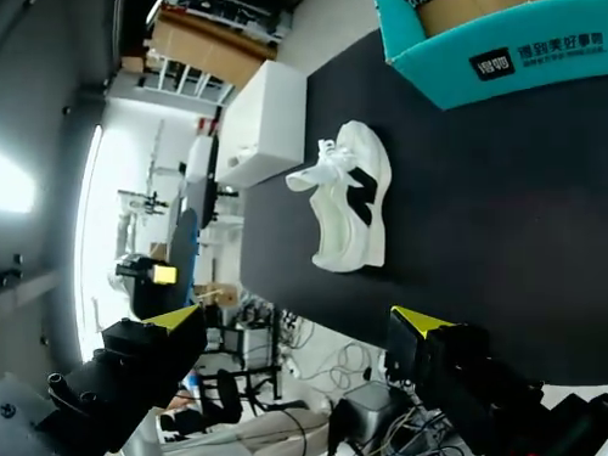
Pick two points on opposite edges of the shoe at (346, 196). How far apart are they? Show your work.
Physical span ~ 24.4 cm
Opposite edges: (327, 139), (368, 264)
Span in pixels = sqrt((368 - 327)**2 + (264 - 139)**2) = 132 px
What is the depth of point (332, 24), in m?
2.020
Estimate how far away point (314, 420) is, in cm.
122.1
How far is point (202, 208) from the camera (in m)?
1.738
